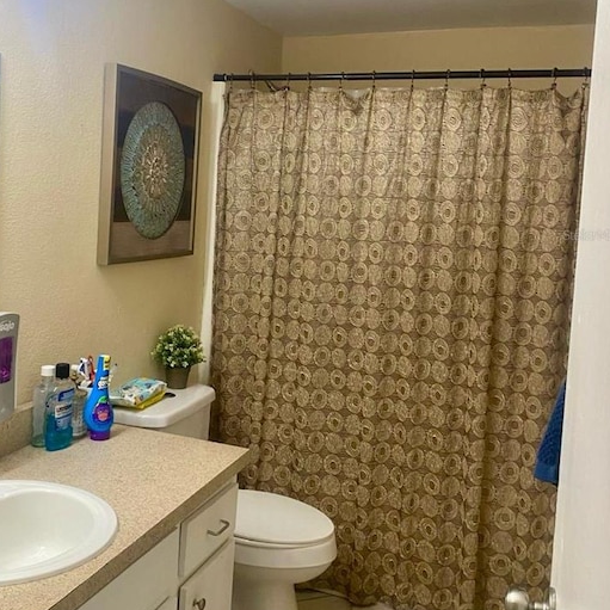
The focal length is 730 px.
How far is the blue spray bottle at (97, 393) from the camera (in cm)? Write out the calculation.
Endpoints: (99, 355), (98, 441)
True size ≈ 23.3 cm
Size in pixels = √((99 − 98)² + (441 − 355)²) = 86 px
Distance from the camera = focal length × true size ÷ size in pixels = 730 × 23.3 ÷ 86 = 197.8 cm
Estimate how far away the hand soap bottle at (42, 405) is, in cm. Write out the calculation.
Endpoints: (46, 364), (34, 447)
True size ≈ 22.0 cm
Size in pixels = √((46 − 34)² + (447 − 364)²) = 84 px
Distance from the camera = focal length × true size ÷ size in pixels = 730 × 22.0 ÷ 84 = 191.2 cm
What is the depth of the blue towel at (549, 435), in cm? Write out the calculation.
Endpoints: (564, 382), (555, 487)
True size ≈ 17.7 cm
Size in pixels = √((564 − 555)² + (487 − 382)²) = 105 px
Distance from the camera = focal length × true size ÷ size in pixels = 730 × 17.7 ÷ 105 = 123.1 cm
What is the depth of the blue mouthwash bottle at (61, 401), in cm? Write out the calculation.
Endpoints: (62, 362), (58, 450)
True size ≈ 23.0 cm
Size in pixels = √((62 − 58)² + (450 − 362)²) = 88 px
Distance from the camera = focal length × true size ÷ size in pixels = 730 × 23.0 ÷ 88 = 190.8 cm
